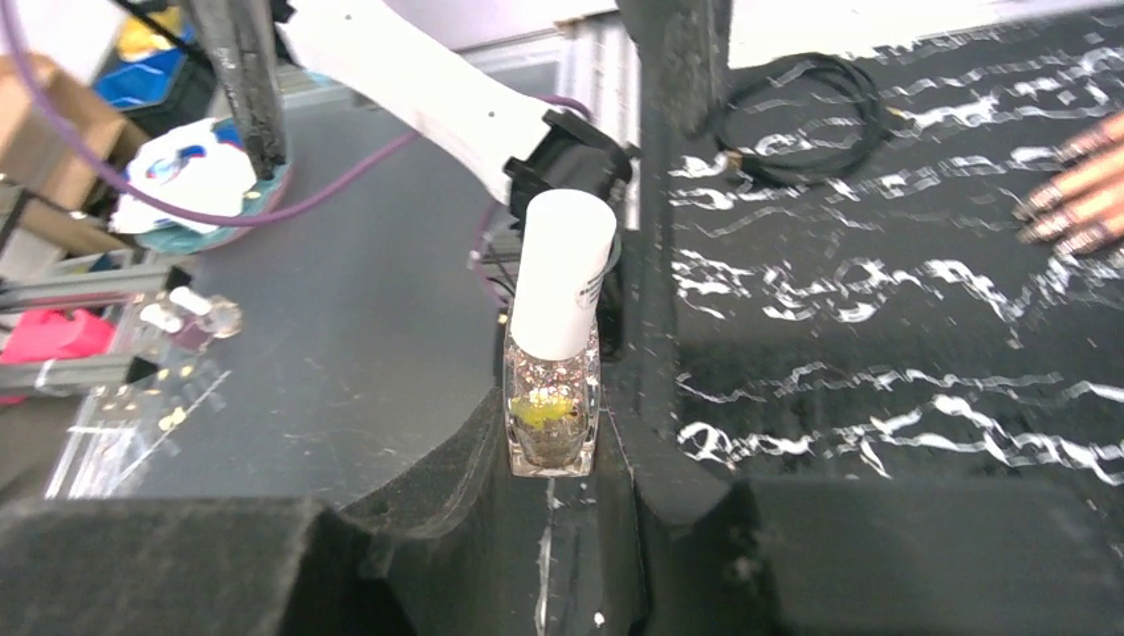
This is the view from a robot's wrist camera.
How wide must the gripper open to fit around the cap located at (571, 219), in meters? 0.015 meters wide.
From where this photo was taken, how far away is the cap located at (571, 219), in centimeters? Roughly 9.9 centimeters.
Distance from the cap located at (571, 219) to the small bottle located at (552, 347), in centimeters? It's about 2.7 centimeters.
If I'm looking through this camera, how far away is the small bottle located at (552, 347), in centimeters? Estimated at 11.3 centimeters.
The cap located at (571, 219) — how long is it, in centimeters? 3.3 centimeters, roughly.
